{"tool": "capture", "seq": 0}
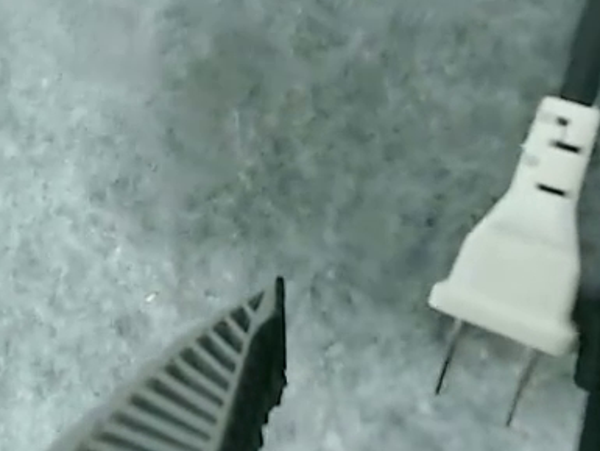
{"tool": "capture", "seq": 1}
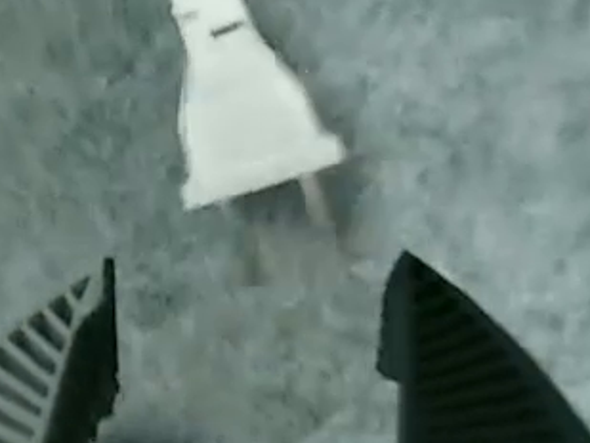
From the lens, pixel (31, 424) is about 3.5in away.
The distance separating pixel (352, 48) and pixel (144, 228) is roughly 1.8in.
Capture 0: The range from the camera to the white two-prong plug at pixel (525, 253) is 4.4in.
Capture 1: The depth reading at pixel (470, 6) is 5.2in.
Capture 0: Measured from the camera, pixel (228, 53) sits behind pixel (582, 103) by 1.0in.
